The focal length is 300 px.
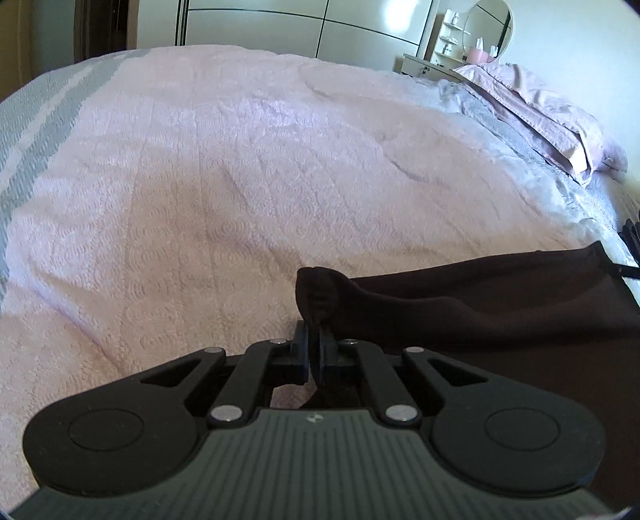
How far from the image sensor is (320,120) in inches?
17.74

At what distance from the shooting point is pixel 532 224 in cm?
41.3

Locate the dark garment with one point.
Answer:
(480, 303)

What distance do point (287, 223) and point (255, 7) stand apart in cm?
189.1

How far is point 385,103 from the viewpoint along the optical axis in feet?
2.087

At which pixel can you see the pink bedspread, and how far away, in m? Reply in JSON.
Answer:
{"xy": [239, 180], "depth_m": 0.298}

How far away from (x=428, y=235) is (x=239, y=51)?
0.894 meters

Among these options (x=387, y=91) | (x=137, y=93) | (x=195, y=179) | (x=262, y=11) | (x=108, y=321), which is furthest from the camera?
(x=262, y=11)

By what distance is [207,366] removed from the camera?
84mm

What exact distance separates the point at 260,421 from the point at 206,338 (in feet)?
0.444

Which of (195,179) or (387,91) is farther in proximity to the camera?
(387,91)

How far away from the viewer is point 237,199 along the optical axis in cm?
27.9

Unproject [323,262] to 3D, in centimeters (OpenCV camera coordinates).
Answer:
(0.6, 0.3, 24.9)

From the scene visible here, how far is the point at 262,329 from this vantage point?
0.194 metres

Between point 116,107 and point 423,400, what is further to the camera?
point 116,107

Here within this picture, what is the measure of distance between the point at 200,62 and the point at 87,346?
2.483 feet

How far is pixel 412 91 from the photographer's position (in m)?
0.836

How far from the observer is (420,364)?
8.4 cm

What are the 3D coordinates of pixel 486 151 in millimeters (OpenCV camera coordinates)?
(392, -246, 582)
